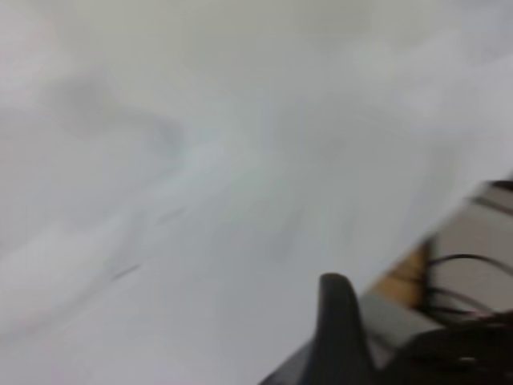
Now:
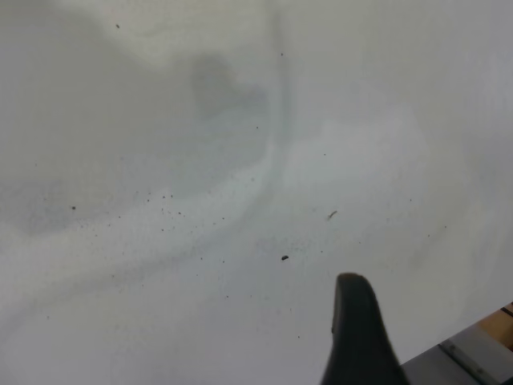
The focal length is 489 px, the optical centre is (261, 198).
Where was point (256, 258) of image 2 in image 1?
[78, 284]
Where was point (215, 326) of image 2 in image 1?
[41, 374]
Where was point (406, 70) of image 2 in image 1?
[216, 42]
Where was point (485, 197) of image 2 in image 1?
[333, 171]
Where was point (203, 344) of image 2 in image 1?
out of view
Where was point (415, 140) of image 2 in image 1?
[245, 121]
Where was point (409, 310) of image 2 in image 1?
[279, 301]
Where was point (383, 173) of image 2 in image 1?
[217, 161]
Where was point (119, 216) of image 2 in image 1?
out of view
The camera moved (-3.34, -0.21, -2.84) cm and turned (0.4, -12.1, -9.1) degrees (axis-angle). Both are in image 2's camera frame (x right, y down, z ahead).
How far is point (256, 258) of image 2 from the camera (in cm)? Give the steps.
Same point in image 1: (78, 284)
Lens distortion: small
Corrected for the turn = (78, 284) rotated by (-0.4, 12.1, 9.1) degrees = (177, 262)
Shift in x = 177 − 256 = -79 px
Pixels from centre = 177 − 261 = -84 px
Depth = (focal length × move right − pixels from centre × move ahead) ÷ shift = (489 × (-3.34) − (-84) × (-2.84)) ÷ (-79) = (-1633.26 − 238.56) ÷ (-79) = -1871.82 ÷ (-79) = 23.7 cm
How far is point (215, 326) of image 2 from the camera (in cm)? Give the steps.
Same point in image 1: (41, 374)
Lens distortion: small
Corrected for the turn = (41, 374) rotated by (-0.4, 12.1, 9.1) degrees = (132, 338)
Shift in x = 132 − 215 = -83 px
Pixels from centre = 132 − 261 = -129 px
Depth = (focal length × move right − pixels from centre × move ahead) ÷ shift = (489 × (-3.34) − (-129) × (-2.84)) ÷ (-83) = (-1633.26 − 366.36) ÷ (-83) = -1999.62 ÷ (-83) = 24.1 cm
